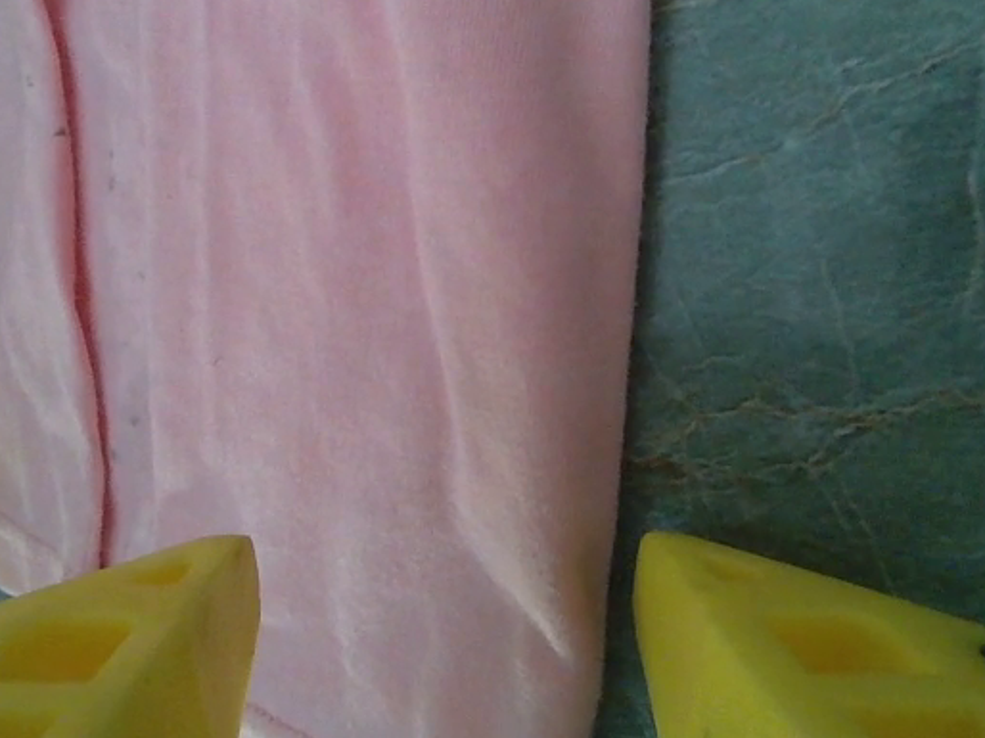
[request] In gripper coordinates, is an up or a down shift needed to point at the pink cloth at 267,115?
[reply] up
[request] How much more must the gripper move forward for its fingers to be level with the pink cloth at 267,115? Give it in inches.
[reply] 2.5
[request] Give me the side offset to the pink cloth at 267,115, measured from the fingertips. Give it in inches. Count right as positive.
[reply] -1.2
